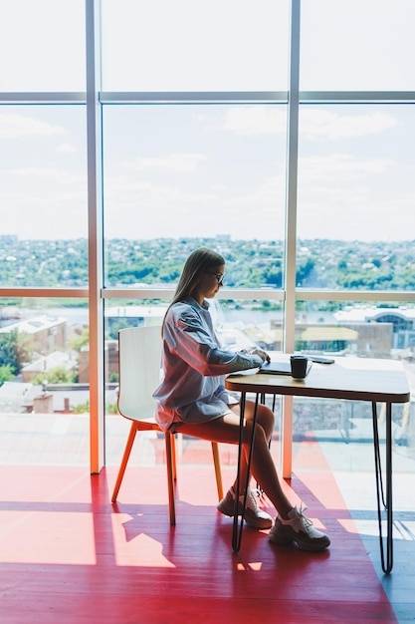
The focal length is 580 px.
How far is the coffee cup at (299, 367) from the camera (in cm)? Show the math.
Endpoints: (299, 355), (299, 379)
Real size ≈ 9.4 cm
Size in the image = 379 - 355 = 24 px
Depth = focal length · real size / size in the image = 580 · 9.4 / 24 = 227.2 cm
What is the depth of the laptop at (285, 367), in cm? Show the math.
Endpoints: (259, 369), (310, 368)
Real size ≈ 21.5 cm
Size in the image = √((310 - 259)² + (369 - 368)²) = 51 px
Depth = focal length · real size / size in the image = 580 · 21.5 / 51 = 244.5 cm
